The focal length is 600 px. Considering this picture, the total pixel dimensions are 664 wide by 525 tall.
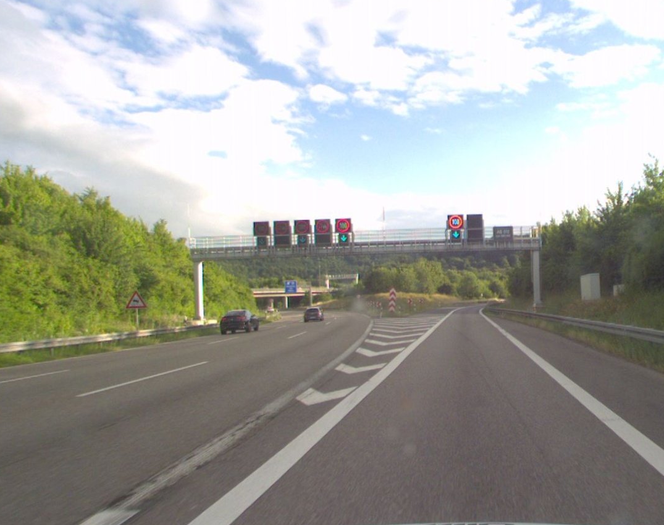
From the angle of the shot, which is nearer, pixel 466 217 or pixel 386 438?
pixel 386 438

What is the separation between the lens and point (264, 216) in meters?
54.5

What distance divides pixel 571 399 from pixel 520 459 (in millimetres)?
3808

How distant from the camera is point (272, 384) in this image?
1169 centimetres

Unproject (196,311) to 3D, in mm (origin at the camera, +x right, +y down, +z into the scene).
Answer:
(-11117, 4422, 56449)

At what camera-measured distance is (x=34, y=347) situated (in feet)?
83.3

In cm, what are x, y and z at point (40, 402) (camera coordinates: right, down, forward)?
(-467, 235, 1118)

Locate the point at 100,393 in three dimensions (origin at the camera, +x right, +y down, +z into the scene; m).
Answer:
(-4.00, 2.37, 11.88)

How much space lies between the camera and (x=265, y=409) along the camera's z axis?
355 inches

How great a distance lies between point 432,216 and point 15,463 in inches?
1852

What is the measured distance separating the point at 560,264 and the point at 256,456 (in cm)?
5603

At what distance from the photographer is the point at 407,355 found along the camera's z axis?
1715 cm

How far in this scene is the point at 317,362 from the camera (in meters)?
15.9

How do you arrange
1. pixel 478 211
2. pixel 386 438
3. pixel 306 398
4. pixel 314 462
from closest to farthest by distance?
pixel 314 462 < pixel 386 438 < pixel 306 398 < pixel 478 211

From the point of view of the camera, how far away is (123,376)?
49.5 ft

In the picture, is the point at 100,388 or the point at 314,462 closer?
the point at 314,462

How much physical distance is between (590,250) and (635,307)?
15515mm

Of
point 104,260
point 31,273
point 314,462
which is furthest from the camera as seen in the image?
point 104,260

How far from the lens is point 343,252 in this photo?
5371 cm

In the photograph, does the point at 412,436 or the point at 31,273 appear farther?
the point at 31,273

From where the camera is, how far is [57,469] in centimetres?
620

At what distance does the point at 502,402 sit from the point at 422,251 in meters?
44.1

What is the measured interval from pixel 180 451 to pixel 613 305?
91.5 feet
